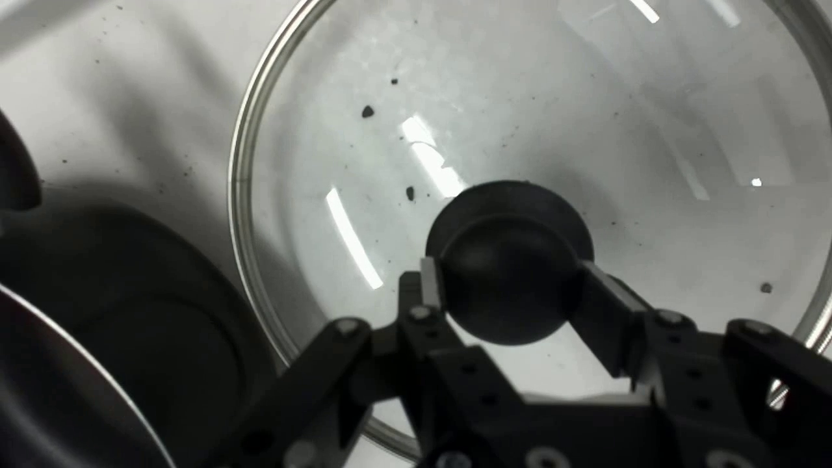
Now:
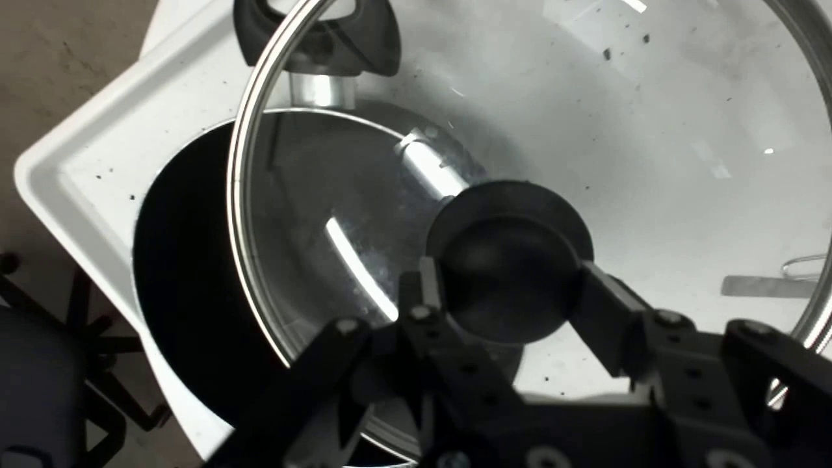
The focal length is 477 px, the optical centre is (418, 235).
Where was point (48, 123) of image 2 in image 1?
out of view
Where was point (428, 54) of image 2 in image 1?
[194, 148]
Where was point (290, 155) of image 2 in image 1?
out of view
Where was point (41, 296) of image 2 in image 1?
out of view
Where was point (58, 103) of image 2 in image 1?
out of view
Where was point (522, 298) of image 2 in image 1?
moved
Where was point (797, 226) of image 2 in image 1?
hidden
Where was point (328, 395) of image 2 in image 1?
on the gripper
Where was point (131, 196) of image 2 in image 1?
out of view
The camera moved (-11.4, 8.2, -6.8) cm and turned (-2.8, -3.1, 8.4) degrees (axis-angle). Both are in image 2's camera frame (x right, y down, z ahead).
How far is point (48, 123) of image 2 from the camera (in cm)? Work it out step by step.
Match in image 1: out of view, so can't triangulate
Depth ~ 123.8 cm
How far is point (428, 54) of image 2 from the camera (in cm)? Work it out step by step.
Match in image 1: (194, 148)
Lens distortion: small
Corrected for the turn = (194, 148) rotated by (2.8, 3.1, -8.4) degrees = (211, 158)
Disparity in x = 211 - 428 = -217 px
Pixels from centre = 211 - 418 = -207 px
Depth = (focal length * move right - pixels from centre * move ahead) / disparity = (477 * (-11.4) - (-207) * (-6.8)) / (-217) = (-5437.8 - 1407.6) / (-217) = -6845.4 / (-217) = 31.5 cm
